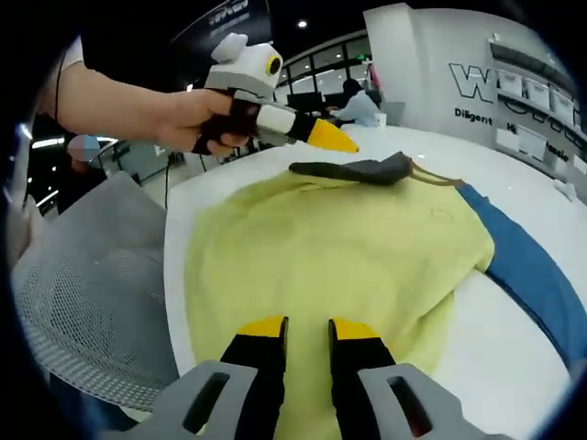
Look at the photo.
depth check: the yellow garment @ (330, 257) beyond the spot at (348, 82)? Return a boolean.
False
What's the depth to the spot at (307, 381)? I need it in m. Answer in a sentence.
The spot at (307, 381) sits 0.09 m from the camera.
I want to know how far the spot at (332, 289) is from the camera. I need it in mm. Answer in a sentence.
Along the camera's viewing axis, the spot at (332, 289) is 146 mm out.
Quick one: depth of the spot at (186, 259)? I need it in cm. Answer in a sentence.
Along the camera's viewing axis, the spot at (186, 259) is 20 cm out.
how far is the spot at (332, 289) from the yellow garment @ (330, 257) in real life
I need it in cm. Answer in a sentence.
The straight-line distance between the yellow garment @ (330, 257) and the spot at (332, 289) is 4 cm.
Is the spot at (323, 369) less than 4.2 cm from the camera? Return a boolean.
False
